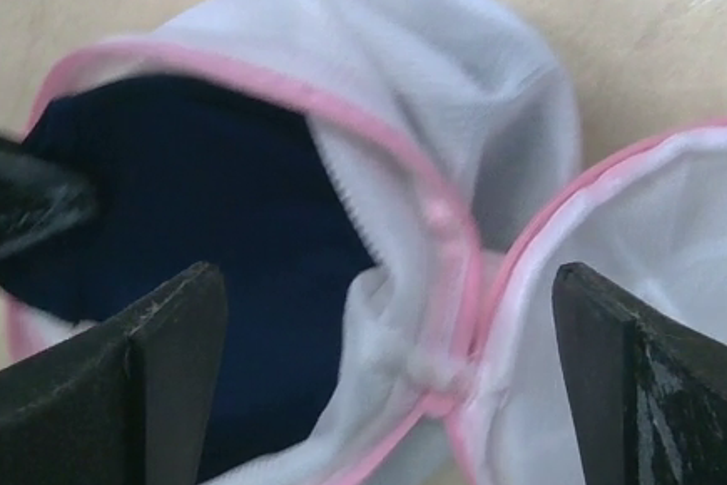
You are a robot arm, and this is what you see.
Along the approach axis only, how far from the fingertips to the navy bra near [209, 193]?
Something like 0.052 m.
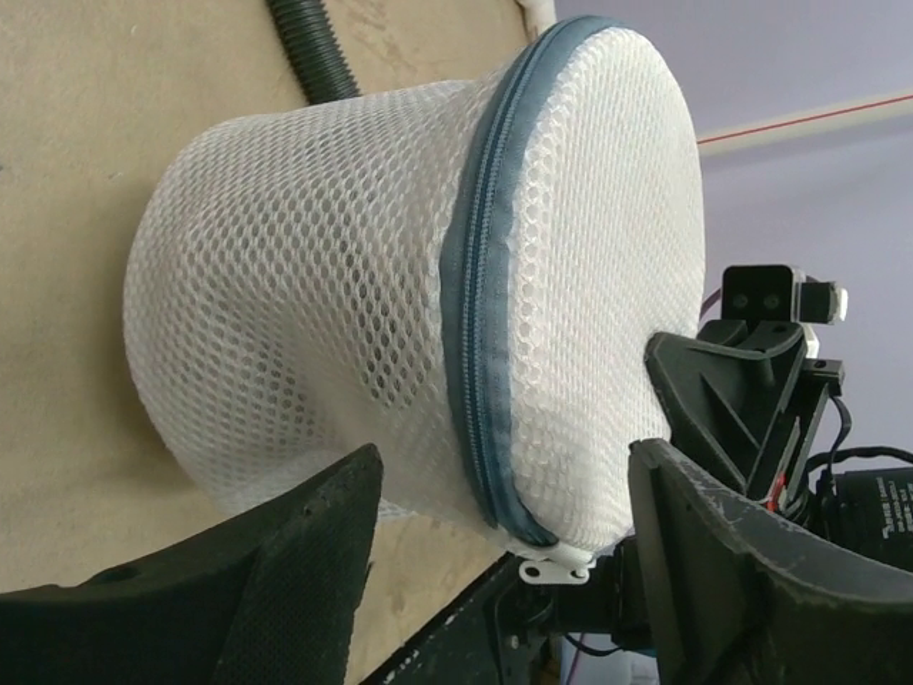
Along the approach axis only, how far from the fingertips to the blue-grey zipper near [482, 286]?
Something like 0.016 m.
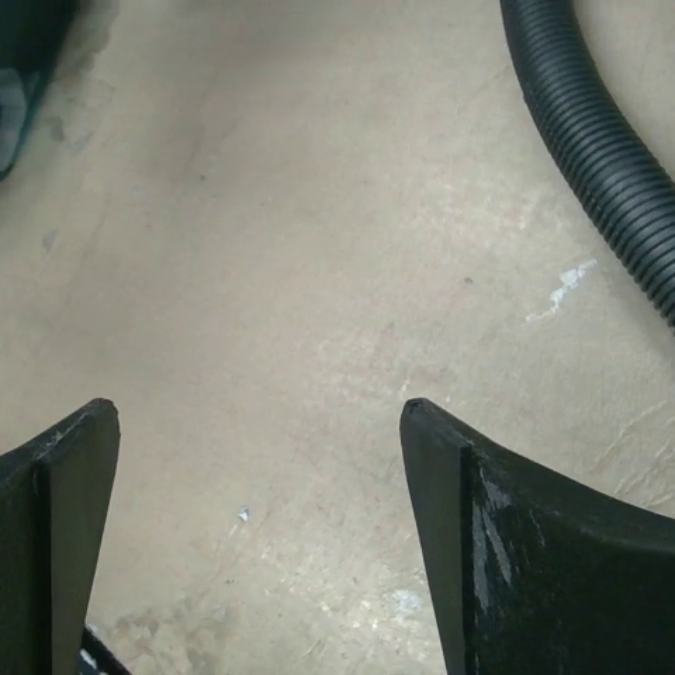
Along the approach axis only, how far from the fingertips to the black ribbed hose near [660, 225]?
Something like 0.059 m.
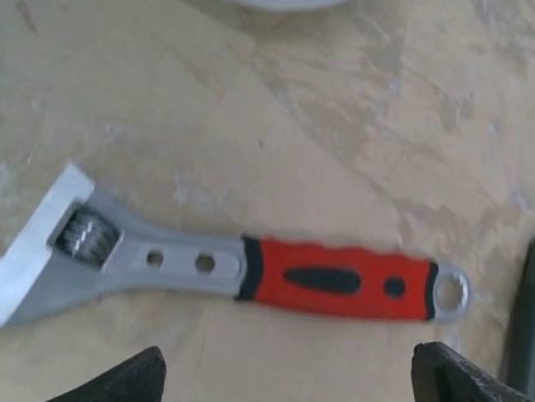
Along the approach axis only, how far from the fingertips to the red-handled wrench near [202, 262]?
Something like 0.071 m.
